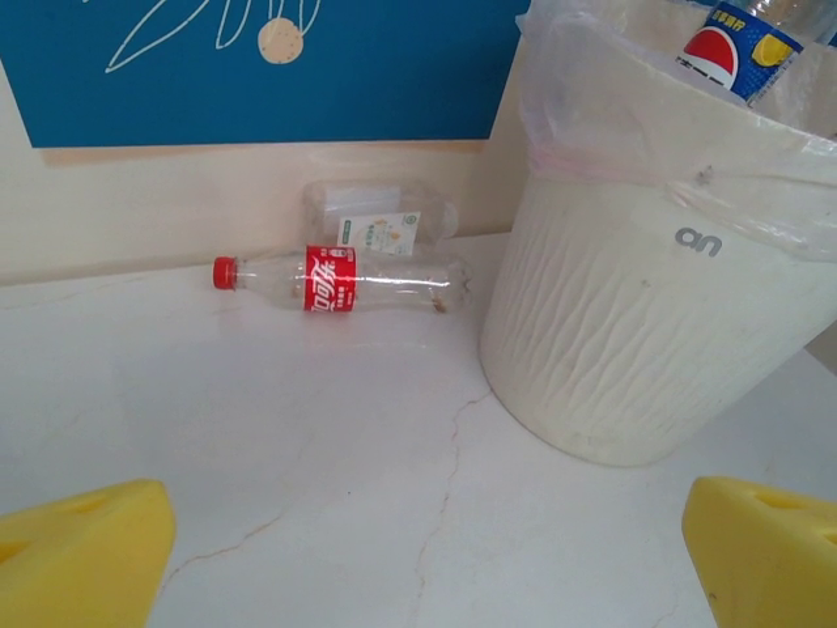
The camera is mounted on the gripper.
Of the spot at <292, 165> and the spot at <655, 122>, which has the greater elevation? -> spot at <655, 122>
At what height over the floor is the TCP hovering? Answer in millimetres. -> 274
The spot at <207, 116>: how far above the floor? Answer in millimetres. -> 151
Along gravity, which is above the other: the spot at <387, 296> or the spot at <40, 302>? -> spot at <387, 296>
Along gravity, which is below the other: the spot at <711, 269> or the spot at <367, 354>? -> spot at <367, 354>
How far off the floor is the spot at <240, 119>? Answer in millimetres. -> 148
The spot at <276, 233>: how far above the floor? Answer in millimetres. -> 23
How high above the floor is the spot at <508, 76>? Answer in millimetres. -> 193
